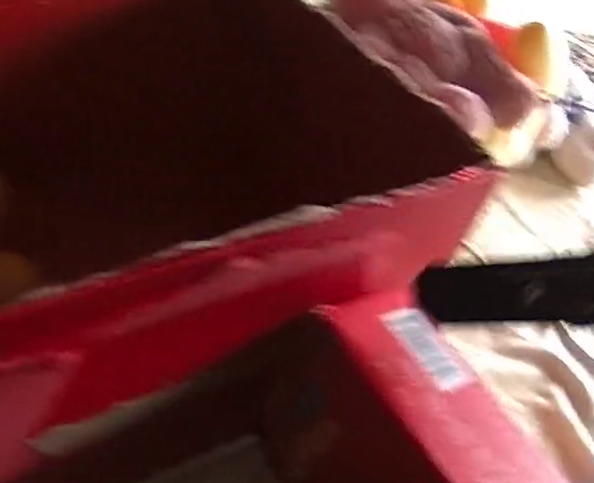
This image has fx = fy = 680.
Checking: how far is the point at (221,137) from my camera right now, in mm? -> 405 mm.
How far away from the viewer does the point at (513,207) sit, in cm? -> 48.5 cm.
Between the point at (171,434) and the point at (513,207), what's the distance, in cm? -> 33.3 cm.
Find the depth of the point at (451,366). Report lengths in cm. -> 23.6 cm.
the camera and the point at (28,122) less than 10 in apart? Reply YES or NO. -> NO.
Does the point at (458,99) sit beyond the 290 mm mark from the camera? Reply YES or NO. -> YES.
